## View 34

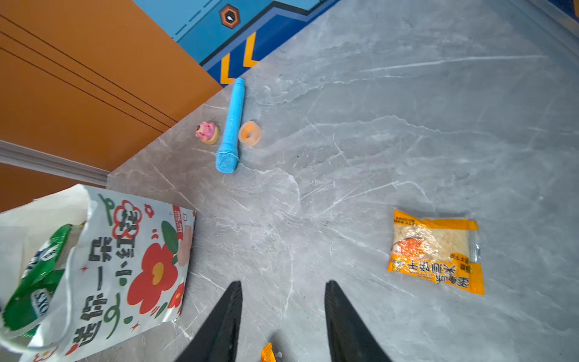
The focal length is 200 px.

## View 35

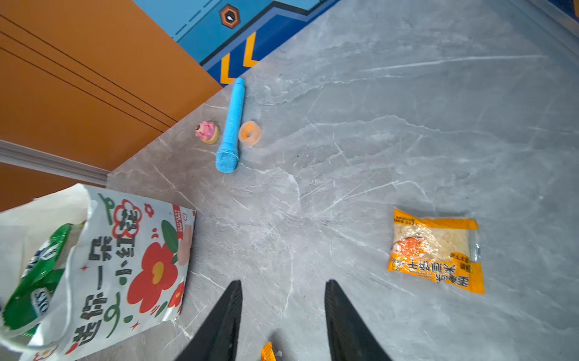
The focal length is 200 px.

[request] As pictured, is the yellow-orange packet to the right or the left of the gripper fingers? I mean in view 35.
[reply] right
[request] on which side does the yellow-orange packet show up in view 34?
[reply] right
